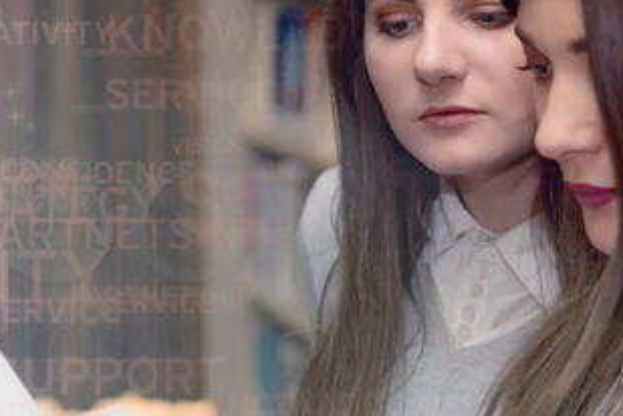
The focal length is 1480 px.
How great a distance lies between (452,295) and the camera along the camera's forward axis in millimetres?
1286

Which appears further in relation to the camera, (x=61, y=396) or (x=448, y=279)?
(x=61, y=396)

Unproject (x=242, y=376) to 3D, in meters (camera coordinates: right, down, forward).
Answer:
(-0.10, 0.25, 2.25)

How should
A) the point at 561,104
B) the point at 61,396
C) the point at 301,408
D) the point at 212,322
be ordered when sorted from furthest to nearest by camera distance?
the point at 212,322 > the point at 61,396 > the point at 301,408 > the point at 561,104

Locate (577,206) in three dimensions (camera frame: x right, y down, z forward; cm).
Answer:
(20, 0, 113)

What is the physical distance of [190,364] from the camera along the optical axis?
6.69 feet

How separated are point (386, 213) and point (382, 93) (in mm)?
118

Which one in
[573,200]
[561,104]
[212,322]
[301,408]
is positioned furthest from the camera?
[212,322]

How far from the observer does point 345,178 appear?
135 centimetres

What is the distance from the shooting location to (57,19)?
1.77m

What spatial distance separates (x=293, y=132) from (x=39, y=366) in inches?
26.5

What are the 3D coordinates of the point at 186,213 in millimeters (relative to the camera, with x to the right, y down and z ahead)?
(-165, 7, 1969)

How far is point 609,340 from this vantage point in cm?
100

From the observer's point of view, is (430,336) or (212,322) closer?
(430,336)

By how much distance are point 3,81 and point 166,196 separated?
0.28m

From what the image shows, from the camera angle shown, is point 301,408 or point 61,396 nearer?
point 301,408

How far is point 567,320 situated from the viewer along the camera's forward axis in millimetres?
1132

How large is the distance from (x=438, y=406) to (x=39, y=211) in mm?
719

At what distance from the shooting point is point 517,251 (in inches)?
49.4

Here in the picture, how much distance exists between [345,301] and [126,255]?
2.02 ft

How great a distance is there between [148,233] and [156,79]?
7.7 inches

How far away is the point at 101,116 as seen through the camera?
1.86 meters

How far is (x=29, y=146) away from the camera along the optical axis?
182 cm
